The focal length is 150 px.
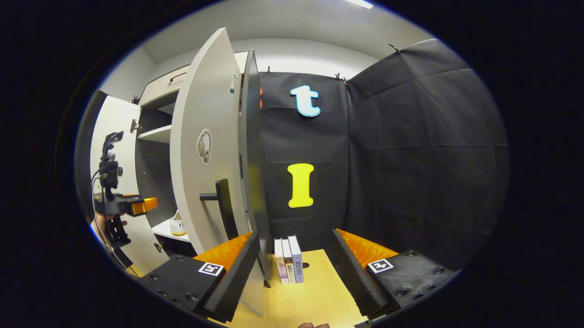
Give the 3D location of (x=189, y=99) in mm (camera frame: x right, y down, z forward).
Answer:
(-121, -91, 122)

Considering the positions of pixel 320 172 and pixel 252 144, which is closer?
pixel 252 144

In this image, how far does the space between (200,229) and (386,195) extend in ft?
2.98

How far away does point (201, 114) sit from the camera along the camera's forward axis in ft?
0.52

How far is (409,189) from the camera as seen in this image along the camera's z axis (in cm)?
57.4

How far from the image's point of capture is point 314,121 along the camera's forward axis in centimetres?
100.1

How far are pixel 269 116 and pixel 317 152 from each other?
1.446 ft

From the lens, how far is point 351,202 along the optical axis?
105.0 centimetres

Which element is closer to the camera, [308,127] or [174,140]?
[174,140]

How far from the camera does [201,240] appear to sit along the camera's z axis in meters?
0.13

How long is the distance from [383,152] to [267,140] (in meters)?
0.74

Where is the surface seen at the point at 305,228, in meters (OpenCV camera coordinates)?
(0.099, 0.534, 1.038)

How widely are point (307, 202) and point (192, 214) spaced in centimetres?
95.3

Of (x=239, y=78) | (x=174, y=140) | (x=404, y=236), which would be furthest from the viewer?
(x=404, y=236)

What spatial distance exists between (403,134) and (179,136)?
0.88 m

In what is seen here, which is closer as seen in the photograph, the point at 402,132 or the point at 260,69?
the point at 402,132

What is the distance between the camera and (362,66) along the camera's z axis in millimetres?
1090

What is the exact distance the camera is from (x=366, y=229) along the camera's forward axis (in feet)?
2.90

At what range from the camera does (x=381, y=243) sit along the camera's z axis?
2.353 feet

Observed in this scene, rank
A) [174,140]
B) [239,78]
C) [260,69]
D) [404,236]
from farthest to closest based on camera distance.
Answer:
[260,69]
[404,236]
[239,78]
[174,140]

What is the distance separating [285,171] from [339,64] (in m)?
1.29

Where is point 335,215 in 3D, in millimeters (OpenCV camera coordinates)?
(346, 441, 1087)

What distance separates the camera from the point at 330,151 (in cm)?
103.7
